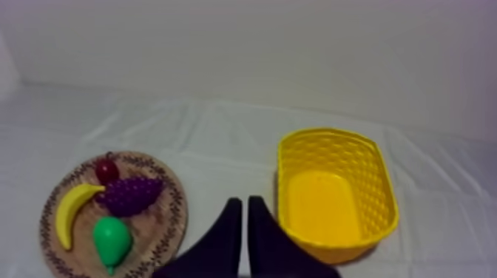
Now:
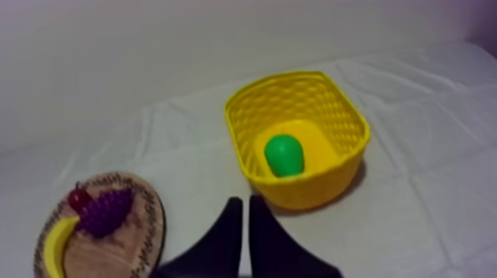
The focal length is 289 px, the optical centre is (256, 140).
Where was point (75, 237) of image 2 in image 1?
[91, 205]
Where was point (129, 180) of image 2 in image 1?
[162, 171]
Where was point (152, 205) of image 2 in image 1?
[178, 205]
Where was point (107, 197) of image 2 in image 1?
[137, 183]
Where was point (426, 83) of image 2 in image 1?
[457, 178]
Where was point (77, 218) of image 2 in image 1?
[99, 188]
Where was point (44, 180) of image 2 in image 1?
[73, 131]
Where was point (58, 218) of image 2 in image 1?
[78, 178]
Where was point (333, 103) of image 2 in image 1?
[374, 176]
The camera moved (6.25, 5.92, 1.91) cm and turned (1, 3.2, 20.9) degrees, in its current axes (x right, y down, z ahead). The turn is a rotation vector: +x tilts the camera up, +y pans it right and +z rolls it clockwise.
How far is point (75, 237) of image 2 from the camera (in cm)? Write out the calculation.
Match in image 1: (91, 205)
Lens distortion: too large to triangulate
Estimated depth ~ 43.4 cm
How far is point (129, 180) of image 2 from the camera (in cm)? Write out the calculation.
Match in image 1: (162, 171)
Lens distortion: too large to triangulate
Estimated depth ~ 49.5 cm
